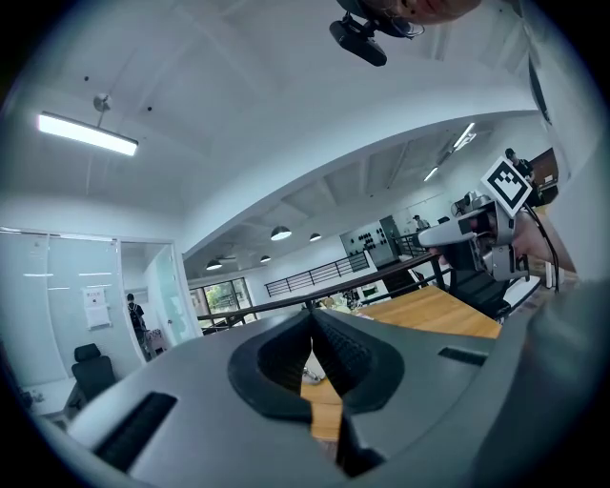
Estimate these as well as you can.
Query: Looking at this photo, would you say the spot at pixel column 193, row 151 is nearer to the camera than the spot at pixel column 219, row 262? Return JSON.
Result: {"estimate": true}
Query: Looking at this photo, would you say the spot at pixel column 210, row 268 is nearer to the camera than the spot at pixel column 314, row 220? Return JSON.
Result: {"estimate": true}
Query: Looking at this photo, would you say the spot at pixel column 315, row 198 is nearer to the camera than the spot at pixel column 313, row 267? Return JSON.
Result: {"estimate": true}
Query: please estimate depth for the spot at pixel column 397, row 198
(Unit: feet) Return JSON.
Result: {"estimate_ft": 21.0}
